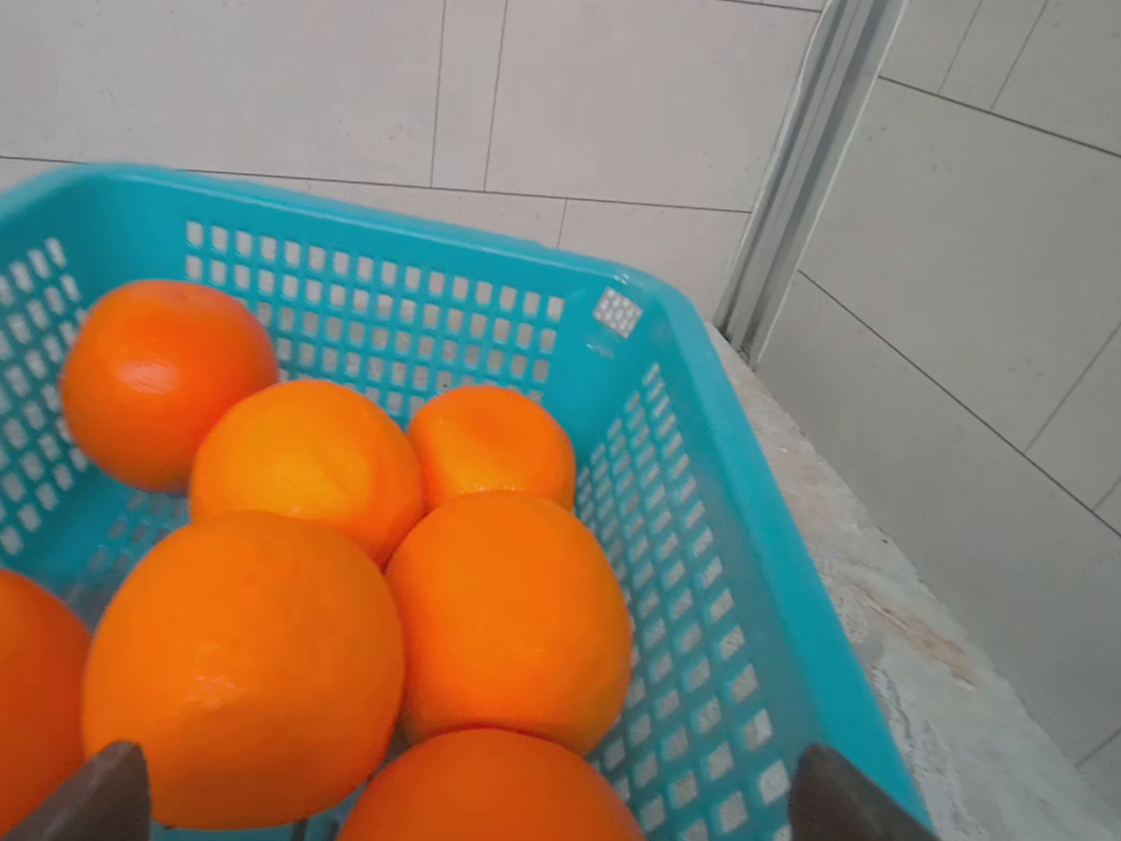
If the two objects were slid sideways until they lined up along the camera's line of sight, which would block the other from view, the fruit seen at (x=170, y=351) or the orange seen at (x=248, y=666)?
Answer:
the orange
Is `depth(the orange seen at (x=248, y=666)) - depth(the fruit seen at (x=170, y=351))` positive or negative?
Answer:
negative
